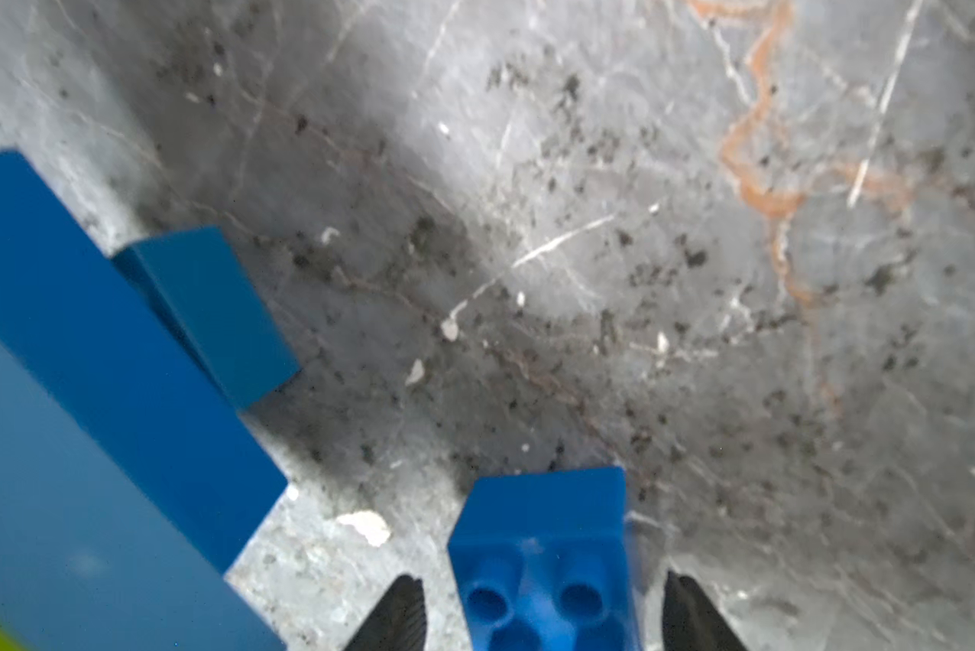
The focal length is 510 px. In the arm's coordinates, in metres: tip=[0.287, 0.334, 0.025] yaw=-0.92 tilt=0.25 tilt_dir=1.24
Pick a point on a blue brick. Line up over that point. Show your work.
Blue brick: pixel (539, 544)
Where the gripper would land: (553, 599)
Gap right in the image ≈ -0.002 m
Gap up in the image ≈ 0.014 m
Image right, in the arm's axes = (cos(yaw), sin(yaw)) = (cos(-0.92), sin(-0.92)) = (0.606, -0.796)
Image up, in the arm's axes = (-sin(yaw), cos(yaw)) = (0.796, 0.606)
Move = gap right * image right + gap up * image up = -0.002 * (0.606, -0.796) + 0.014 * (0.796, 0.606) = (0.010, 0.010) m
Target = tip + move = (0.287, 0.334) + (0.010, 0.010) = (0.297, 0.344) m
Distance to move = sqrt(0.010^2 + 0.010^2) = 0.014 m
Lined up before moving (within 0.02 m)? 0.014 < 0.02, so yes
